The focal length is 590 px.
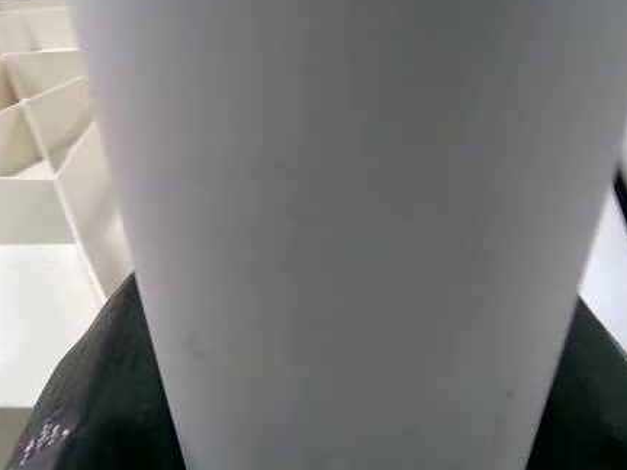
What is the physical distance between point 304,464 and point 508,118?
3.6 centimetres

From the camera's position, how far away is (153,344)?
6.4 centimetres

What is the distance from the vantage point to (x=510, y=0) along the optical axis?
4.1 cm

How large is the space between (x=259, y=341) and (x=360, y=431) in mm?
13

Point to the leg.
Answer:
[363,155]

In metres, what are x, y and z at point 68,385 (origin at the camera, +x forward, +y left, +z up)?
(0.060, 0.025, -0.015)

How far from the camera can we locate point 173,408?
0.195 feet

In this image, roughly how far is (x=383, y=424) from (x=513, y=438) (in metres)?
0.014

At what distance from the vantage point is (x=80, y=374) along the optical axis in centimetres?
6.0

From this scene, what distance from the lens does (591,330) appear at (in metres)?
0.069

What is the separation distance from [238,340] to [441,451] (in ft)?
0.071

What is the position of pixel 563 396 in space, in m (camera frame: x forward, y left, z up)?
(0.062, -0.025, -0.016)

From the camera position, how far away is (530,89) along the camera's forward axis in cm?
4.5

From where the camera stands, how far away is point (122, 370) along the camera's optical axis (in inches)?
2.39

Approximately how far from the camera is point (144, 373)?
0.061 meters
